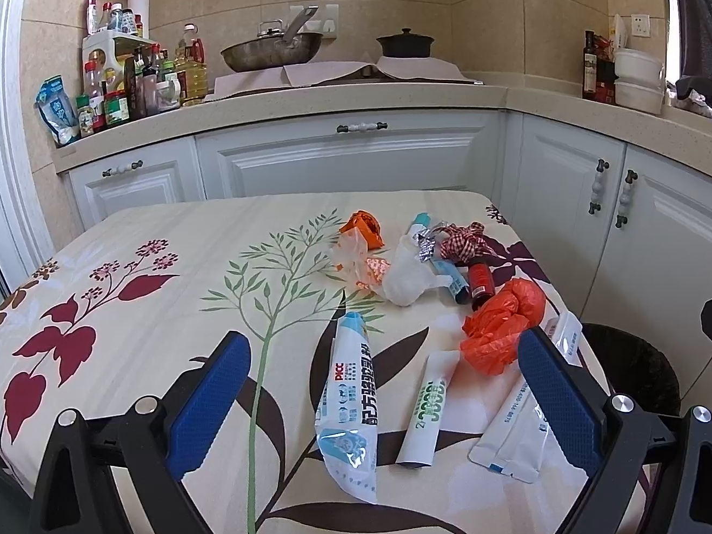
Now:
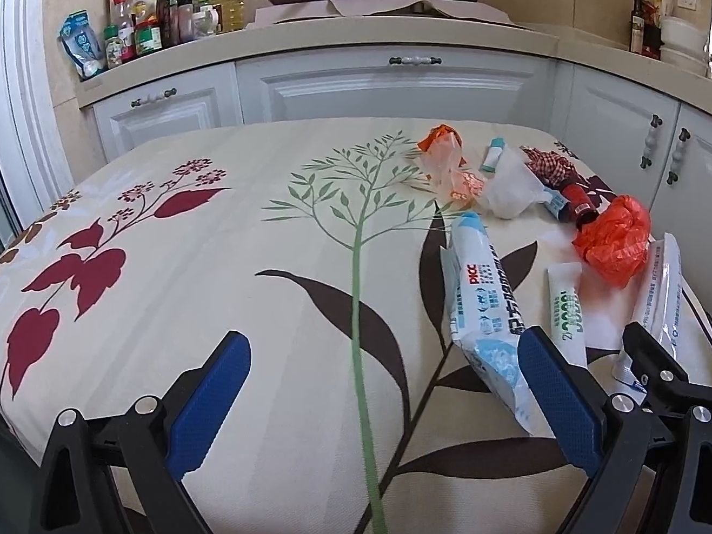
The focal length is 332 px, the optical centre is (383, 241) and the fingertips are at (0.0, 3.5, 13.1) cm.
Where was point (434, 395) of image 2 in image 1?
[304, 464]
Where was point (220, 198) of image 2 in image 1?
[170, 285]
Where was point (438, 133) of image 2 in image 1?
[355, 220]
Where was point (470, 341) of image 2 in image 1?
[324, 429]
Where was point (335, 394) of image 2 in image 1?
[234, 458]
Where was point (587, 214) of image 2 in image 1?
[482, 298]
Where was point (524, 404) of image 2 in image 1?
[366, 478]
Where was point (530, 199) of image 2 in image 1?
[423, 287]
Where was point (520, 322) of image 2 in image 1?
[373, 413]
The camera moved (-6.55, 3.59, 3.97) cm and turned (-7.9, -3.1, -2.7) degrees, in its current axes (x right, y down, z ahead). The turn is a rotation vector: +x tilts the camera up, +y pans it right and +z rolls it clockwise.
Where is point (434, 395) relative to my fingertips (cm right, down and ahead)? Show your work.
In image 1: (304, 464)
Lens distortion: too large to triangulate
Estimated depth ≈ 13.5 cm
Right of the camera ≈ 2.3 cm
Down from the camera ≈ 6.9 cm
From the fingertips = (right, down, depth) − fingertips = (2.3, 6.9, 13.5) − (0.0, 3.5, 13.1) = (2.3, 3.4, 0.4) cm
Is that point where the fingertips would close? no
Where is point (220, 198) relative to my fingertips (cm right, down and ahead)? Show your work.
In image 1: (170, 285)
Lens distortion: too large to triangulate
Estimated depth ≈ 29.2 cm
Right of the camera ≈ -15.7 cm
Down from the camera ≈ -4.2 cm
From the fingertips = (right, down, depth) − fingertips = (-15.7, -4.2, 29.2) − (0.0, 3.5, 13.1) = (-15.7, -7.7, 16.1) cm
Is that point where the fingertips would close? no
